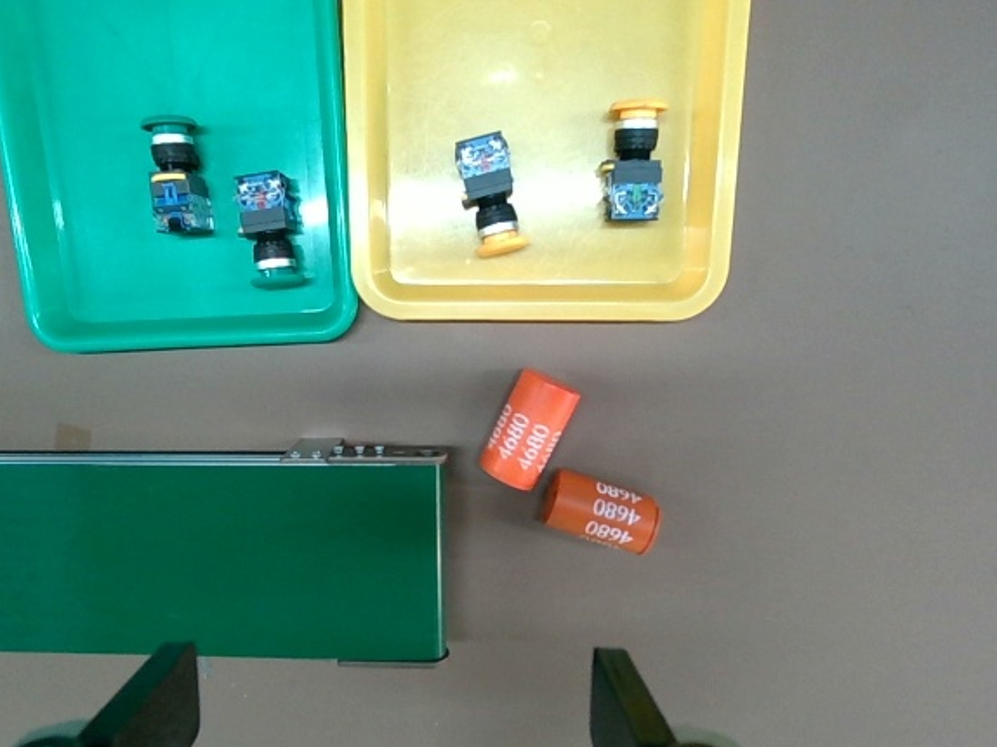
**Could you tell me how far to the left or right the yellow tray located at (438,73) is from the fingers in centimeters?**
0.9 cm to the right

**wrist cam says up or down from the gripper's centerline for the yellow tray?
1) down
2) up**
2

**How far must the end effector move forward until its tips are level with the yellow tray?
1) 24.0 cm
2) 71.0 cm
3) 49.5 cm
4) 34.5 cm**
4

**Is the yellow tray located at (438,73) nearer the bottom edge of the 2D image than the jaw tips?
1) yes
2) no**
2

